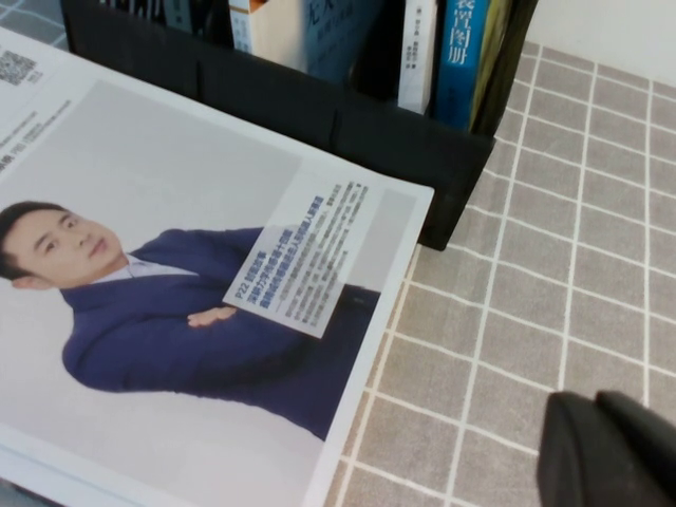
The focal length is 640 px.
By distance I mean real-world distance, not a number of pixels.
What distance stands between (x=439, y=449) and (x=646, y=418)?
234 millimetres

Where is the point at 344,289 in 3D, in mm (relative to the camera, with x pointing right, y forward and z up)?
(4, 322, -11)

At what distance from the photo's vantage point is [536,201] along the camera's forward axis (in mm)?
449

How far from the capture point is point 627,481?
0.085m

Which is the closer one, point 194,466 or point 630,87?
point 194,466

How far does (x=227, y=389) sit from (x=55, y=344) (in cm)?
7.8

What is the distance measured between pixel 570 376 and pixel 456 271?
0.089 meters

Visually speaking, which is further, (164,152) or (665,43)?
(665,43)

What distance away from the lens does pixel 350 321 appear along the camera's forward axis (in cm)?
31.1

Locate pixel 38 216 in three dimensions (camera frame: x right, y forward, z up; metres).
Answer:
(-0.148, 0.321, 0.026)

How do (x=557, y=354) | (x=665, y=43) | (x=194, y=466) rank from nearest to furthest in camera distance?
1. (x=194, y=466)
2. (x=557, y=354)
3. (x=665, y=43)

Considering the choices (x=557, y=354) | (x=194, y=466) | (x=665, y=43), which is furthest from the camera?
(x=665, y=43)

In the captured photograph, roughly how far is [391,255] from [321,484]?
4.96 inches

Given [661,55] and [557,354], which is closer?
[557,354]

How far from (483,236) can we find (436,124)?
0.368 ft

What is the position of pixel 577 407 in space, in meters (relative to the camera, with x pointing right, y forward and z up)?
(0.040, 0.107, -0.023)

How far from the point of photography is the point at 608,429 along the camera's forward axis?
9.9cm

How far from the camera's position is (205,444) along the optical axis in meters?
0.270

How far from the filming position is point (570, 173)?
1.552ft

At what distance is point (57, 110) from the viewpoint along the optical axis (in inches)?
14.19

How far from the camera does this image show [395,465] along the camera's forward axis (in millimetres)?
317

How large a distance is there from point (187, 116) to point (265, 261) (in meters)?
0.108

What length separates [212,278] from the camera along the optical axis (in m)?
0.316
